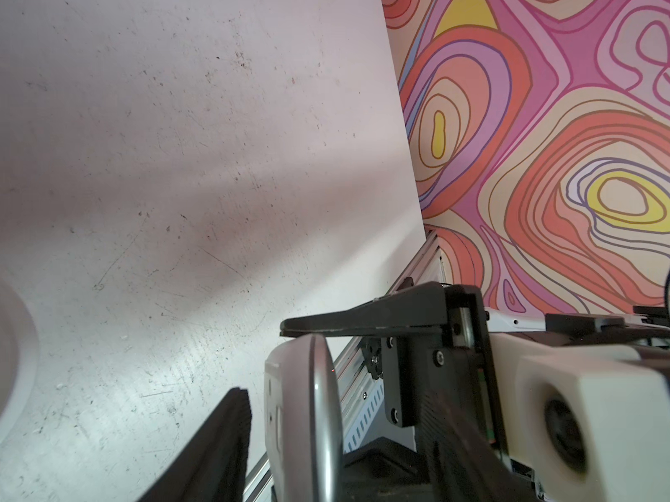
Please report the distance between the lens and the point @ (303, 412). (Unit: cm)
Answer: It's about 8.4 centimeters away.
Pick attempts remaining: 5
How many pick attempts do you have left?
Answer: I have 5 pick attempts left.
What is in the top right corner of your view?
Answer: A colorful swirl-patterned surface
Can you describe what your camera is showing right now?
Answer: I see a scuffed white tabletop, a smooth silvery object near my black gripper fingers, black and white machine parts at the lower right, and a colorful swirling pattern beyond the table.
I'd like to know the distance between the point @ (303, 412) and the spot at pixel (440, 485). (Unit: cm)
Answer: My estimate is 4.2 centimeters.
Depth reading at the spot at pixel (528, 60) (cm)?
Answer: Its depth is about 48.5 centimeters.
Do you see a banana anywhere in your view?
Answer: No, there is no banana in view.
